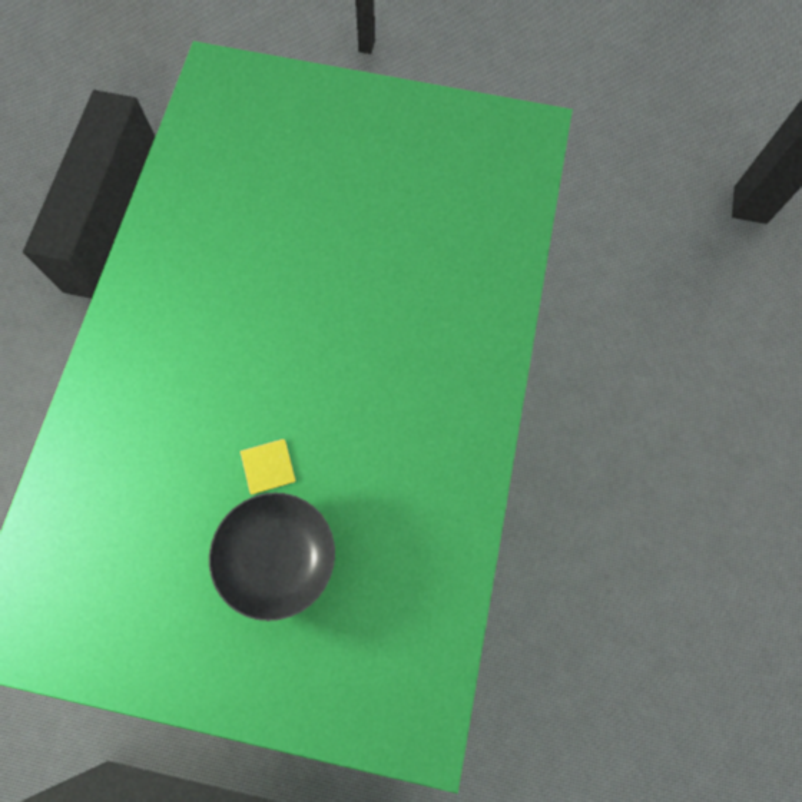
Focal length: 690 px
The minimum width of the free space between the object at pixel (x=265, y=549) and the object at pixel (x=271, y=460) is 4 centimetres.
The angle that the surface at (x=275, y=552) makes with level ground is 0°.
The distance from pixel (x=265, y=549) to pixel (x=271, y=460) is 14 centimetres.
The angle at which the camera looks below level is 72°.
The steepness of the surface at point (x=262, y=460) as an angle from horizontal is 0°.
